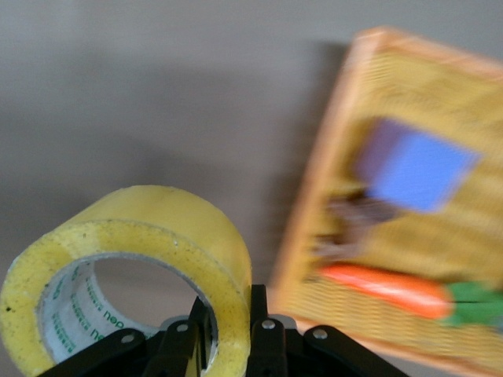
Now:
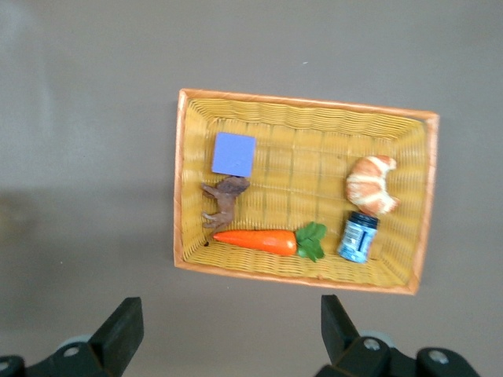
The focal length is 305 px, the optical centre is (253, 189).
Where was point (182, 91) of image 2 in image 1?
[378, 32]
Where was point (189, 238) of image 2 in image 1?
[294, 273]
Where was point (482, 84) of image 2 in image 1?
out of view
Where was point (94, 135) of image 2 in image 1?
[157, 69]
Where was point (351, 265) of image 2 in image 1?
out of view
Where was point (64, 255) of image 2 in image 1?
hidden
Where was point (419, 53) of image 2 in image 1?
out of view
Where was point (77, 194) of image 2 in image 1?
[115, 164]
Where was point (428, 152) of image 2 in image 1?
out of view
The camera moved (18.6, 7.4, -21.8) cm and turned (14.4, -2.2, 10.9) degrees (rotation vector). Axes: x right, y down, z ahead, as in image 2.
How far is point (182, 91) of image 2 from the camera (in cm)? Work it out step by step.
Same point in image 1: (378, 32)
Lens distortion: small
With the camera's turn undone = (378, 32) rotated by (-14.4, 2.2, -10.9) degrees = (356, 98)
Parallax in x = 356 - 182 = 174 px
Pixels from centre = 356 - 253 = 103 px
Depth = (focal length · move right - pixels from centre · move ahead) / parallax = (305 · 18.6 - 103 · (-21.8)) / 174 = (5673 - (-2245.4)) / 174 = 7918.4 / 174 = 45.5 cm
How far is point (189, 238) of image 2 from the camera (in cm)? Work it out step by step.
Same point in image 1: (294, 273)
Lens distortion: small
With the camera's turn undone = (294, 273) rotated by (-14.4, 2.2, -10.9) degrees = (336, 352)
Parallax in x = 336 - 189 = 147 px
Pixels from centre = 336 - 253 = 83 px
Depth = (focal length · move right - pixels from centre · move ahead) / parallax = (305 · 18.6 - 83 · (-21.8)) / 147 = (5673 - (-1809.4)) / 147 = 7482.4 / 147 = 50.9 cm
